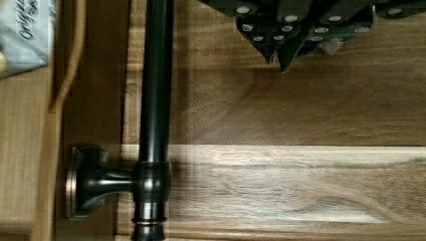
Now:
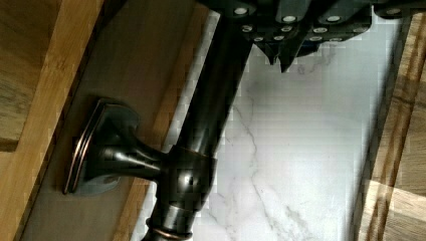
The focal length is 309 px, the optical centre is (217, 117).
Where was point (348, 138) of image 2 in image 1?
hidden
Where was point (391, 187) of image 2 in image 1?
hidden
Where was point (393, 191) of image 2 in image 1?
hidden
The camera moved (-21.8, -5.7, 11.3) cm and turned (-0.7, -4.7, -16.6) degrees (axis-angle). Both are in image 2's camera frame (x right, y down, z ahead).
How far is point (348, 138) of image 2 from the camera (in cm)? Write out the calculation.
Match in image 1: hidden, so can't triangulate
Depth ≈ 21.6 cm
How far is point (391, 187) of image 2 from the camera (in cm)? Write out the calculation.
Match in image 1: hidden, so can't triangulate
Depth ≈ 19.5 cm
